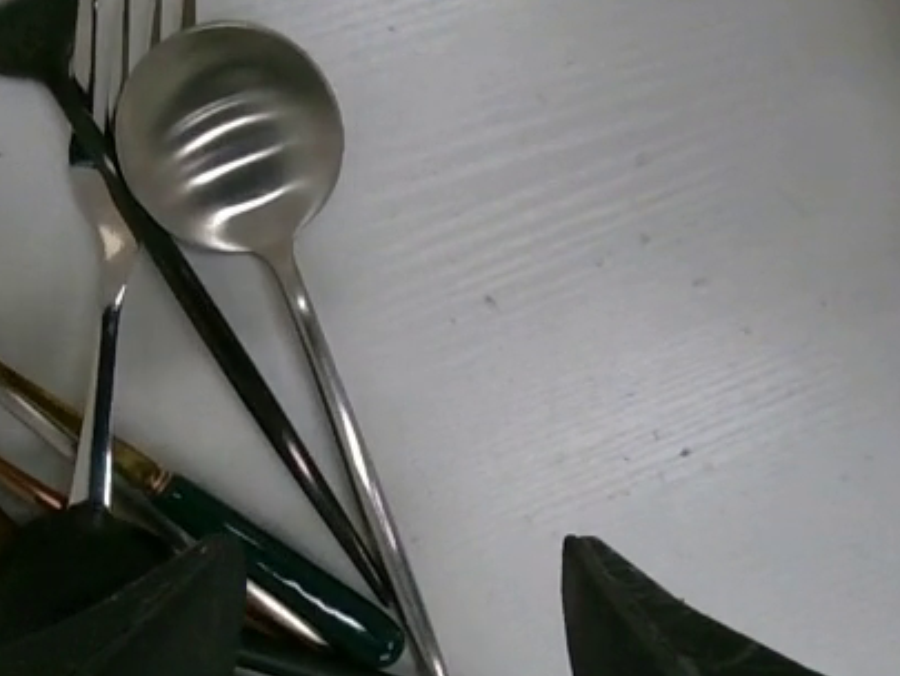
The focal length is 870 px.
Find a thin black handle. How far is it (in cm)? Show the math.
Location: (243, 379)
Edges: (54, 79), (386, 600)
Apparent size = √((386 - 54)² + (600 - 79)²) = 618 px
Real size ≈ 15.2 cm
Depth = focal length · real size / apparent size = 870 · 15.2 / 618 = 21.4 cm
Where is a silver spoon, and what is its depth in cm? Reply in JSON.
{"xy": [230, 134], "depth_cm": 18.3}
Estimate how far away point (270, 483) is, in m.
0.23
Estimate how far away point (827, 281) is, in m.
0.24
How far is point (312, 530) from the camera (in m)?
0.24
